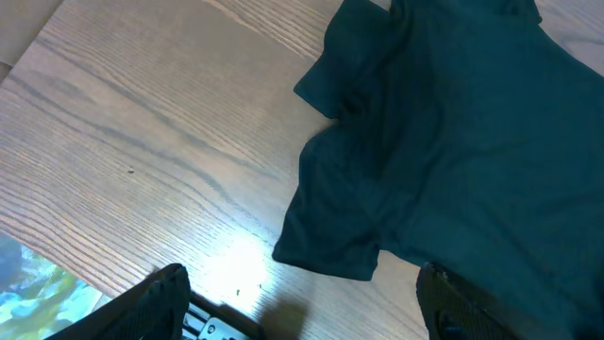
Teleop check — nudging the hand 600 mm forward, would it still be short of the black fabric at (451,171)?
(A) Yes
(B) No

B

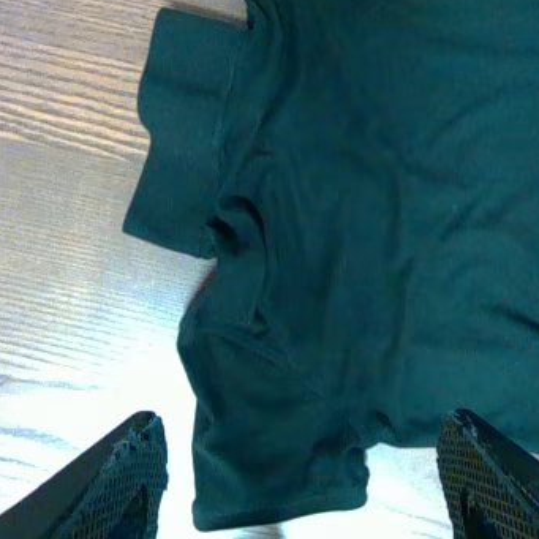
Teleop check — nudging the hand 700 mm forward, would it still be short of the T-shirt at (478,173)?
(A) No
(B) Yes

A

